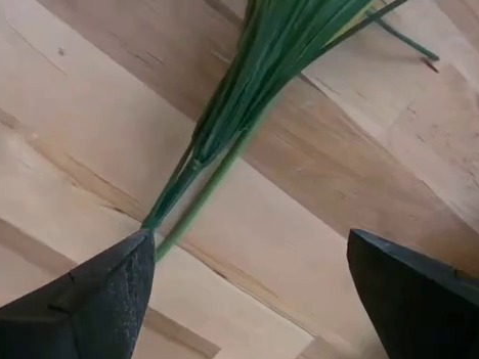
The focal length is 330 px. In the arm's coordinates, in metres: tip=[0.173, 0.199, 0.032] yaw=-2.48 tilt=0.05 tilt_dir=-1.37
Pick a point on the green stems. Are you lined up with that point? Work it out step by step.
Green stems: pixel (244, 113)
Spot straight below the gripper: (246, 186)
Offset right in the image ≈ -0.002 m
Offset up in the image ≈ 0.036 m
Image right, in the arm's axes = (cos(yaw), sin(yaw)) = (cos(-2.48), sin(-2.48)) = (-0.789, -0.614)
Image up, in the arm's axes = (-sin(yaw), cos(yaw)) = (0.614, -0.789)
Move = offset right * image right + offset up * image up = -0.002 * (-0.789, -0.614) + 0.036 * (0.614, -0.789) = (0.024, -0.027) m
New position = tip + move = (0.173, 0.199) + (0.024, -0.027) = (0.197, 0.172) m
Length of the move = sqrt(0.024^2 + (-0.027)^2) = 0.036 m
Lined up (within 0.02 m)? 0.036 >= 0.02, so no
